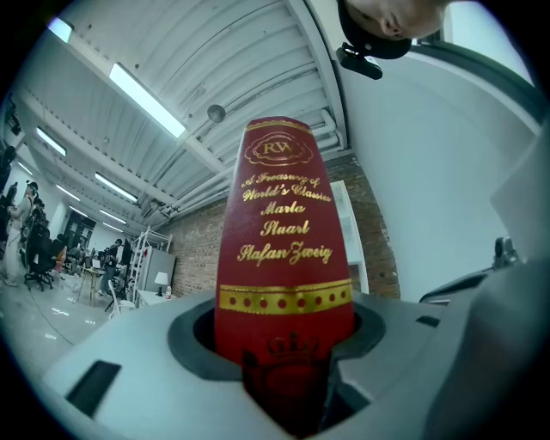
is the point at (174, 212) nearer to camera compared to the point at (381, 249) no
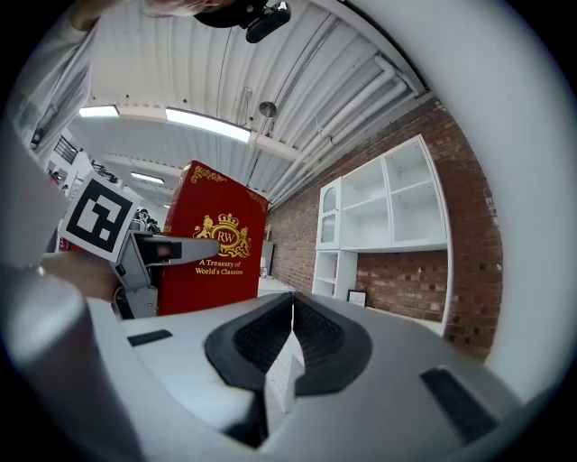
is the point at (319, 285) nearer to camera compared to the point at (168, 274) no
